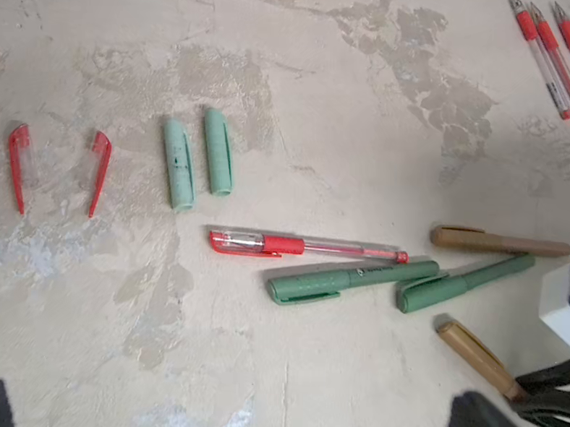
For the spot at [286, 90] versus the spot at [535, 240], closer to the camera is the spot at [286, 90].
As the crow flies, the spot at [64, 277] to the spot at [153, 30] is 17.5 centimetres.
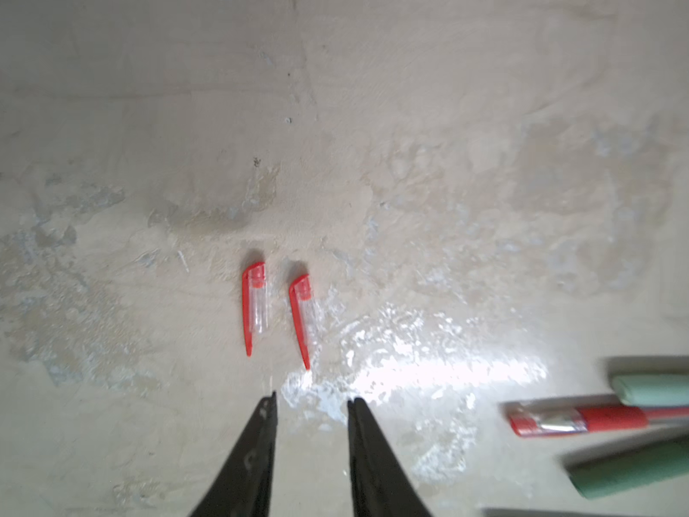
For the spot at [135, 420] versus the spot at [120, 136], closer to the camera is the spot at [120, 136].
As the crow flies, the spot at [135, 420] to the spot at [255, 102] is 19.2 centimetres.
